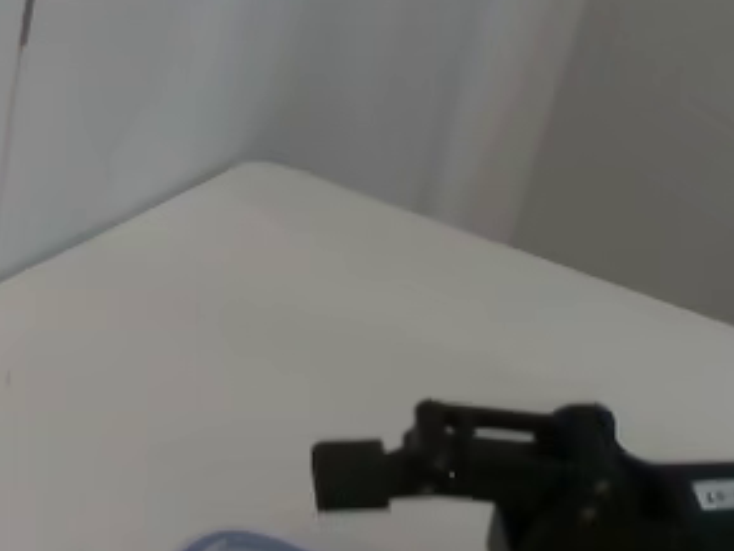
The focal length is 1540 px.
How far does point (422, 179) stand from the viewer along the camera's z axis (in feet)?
4.00

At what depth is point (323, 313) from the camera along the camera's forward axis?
703mm

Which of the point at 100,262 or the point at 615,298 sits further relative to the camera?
the point at 615,298

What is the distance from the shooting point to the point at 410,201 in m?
1.21

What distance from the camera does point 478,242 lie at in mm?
842

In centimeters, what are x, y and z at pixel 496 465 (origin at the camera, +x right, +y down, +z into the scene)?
(3.4, 5.0, 40.8)

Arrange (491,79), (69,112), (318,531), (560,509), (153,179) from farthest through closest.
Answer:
1. (491,79)
2. (153,179)
3. (69,112)
4. (318,531)
5. (560,509)

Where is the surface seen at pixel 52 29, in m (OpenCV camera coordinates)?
(-0.120, -0.094, 0.592)

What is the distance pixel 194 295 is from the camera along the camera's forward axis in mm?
680

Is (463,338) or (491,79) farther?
(491,79)

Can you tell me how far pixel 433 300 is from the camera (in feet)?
2.47

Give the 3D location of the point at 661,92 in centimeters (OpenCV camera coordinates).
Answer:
(28.7, -17.8, 154.7)

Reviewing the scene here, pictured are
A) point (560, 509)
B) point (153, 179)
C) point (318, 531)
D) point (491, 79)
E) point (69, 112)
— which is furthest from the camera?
point (491, 79)

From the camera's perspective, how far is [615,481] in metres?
0.40

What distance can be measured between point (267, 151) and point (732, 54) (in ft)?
2.52

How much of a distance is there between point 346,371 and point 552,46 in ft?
2.89

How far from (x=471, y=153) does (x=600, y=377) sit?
631 millimetres

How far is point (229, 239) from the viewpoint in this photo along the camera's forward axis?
0.75 metres

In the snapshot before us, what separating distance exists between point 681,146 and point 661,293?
158 millimetres

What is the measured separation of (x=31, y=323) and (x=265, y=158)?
0.933ft

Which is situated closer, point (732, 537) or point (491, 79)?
point (732, 537)

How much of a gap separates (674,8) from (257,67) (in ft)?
2.66

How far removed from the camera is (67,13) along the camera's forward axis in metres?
0.60
